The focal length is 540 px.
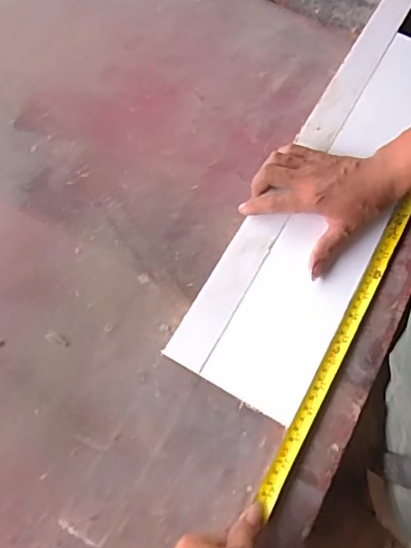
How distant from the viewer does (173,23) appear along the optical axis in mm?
720

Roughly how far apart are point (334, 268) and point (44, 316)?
12.03 inches

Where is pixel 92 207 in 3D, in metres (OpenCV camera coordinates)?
(-0.124, -0.082, 0.644)

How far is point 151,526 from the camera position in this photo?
21.64 inches

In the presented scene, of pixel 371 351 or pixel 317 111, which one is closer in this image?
pixel 371 351

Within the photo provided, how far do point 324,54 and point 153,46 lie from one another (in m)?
0.23

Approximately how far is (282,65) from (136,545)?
55.1cm

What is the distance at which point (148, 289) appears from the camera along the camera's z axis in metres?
0.61

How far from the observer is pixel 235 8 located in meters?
0.72

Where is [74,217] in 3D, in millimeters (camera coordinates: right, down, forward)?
(-143, -70, 642)

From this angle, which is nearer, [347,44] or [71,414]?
[71,414]

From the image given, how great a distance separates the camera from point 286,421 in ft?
1.79

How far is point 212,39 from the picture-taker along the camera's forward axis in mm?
708

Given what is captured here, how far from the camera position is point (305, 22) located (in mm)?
703

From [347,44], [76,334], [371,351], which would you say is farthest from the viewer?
[347,44]

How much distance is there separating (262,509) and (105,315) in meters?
0.24

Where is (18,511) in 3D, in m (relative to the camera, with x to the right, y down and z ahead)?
(-0.157, 0.199, 0.561)

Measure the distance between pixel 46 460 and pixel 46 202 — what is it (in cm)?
26.5

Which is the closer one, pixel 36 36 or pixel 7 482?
pixel 7 482

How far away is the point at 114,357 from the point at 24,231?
17.5cm

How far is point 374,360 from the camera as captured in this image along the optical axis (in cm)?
54.3

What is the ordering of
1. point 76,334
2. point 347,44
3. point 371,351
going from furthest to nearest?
point 347,44 > point 76,334 > point 371,351

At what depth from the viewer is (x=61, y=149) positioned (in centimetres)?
66.8
